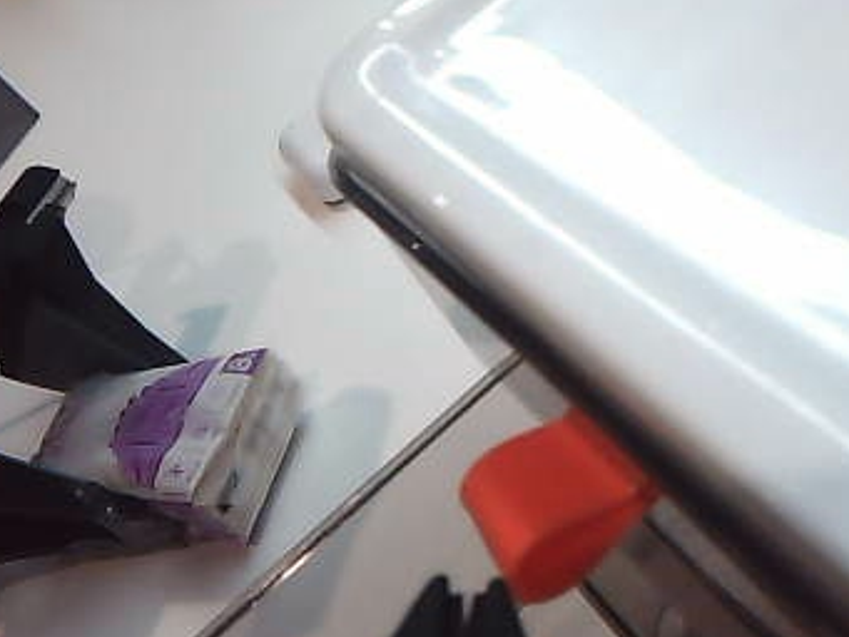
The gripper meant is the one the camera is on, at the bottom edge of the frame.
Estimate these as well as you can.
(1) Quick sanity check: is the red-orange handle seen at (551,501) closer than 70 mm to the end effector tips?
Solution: yes
